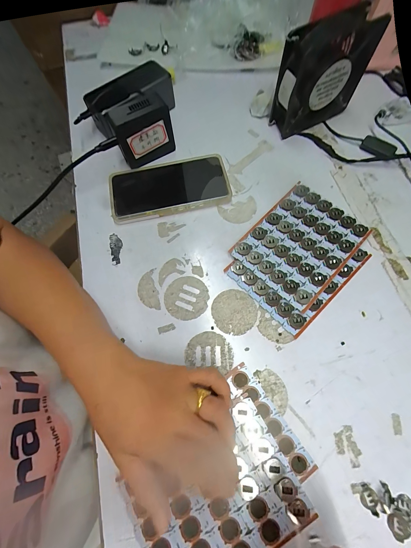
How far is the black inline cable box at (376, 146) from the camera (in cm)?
35.9
